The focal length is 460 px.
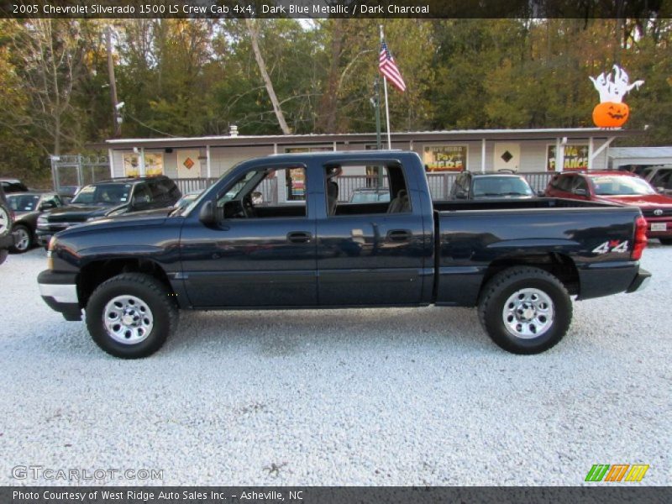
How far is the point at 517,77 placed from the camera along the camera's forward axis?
27312 mm

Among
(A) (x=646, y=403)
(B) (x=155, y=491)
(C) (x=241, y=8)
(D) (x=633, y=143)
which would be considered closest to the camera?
(B) (x=155, y=491)

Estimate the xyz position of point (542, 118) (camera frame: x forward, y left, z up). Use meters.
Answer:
(28.45, -12.75, 8.23)

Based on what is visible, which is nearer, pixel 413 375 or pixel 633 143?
pixel 413 375

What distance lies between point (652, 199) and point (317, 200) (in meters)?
8.95

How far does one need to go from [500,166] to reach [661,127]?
1491cm

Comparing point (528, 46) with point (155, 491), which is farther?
point (528, 46)

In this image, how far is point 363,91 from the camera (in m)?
25.1

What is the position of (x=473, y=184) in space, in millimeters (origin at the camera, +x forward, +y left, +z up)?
(11641, -3473, 1710)

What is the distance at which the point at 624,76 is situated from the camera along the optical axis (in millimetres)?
18797

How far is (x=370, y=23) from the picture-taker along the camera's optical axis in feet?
73.9

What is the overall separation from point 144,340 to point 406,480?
2.82 meters

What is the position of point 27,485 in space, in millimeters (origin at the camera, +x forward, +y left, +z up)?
(2650, 1777, -1342)

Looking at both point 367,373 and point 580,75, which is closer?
point 367,373

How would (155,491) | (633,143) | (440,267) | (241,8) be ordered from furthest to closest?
1. (633,143)
2. (241,8)
3. (440,267)
4. (155,491)

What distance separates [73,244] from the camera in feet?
14.1

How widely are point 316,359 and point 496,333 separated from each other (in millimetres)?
1692

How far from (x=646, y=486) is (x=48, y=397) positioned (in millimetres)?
4177

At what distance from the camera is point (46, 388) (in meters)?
3.83

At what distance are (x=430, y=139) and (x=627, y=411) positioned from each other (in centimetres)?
1602

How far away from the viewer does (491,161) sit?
19359 millimetres

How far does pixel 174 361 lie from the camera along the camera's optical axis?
434 cm

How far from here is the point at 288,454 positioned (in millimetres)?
2896
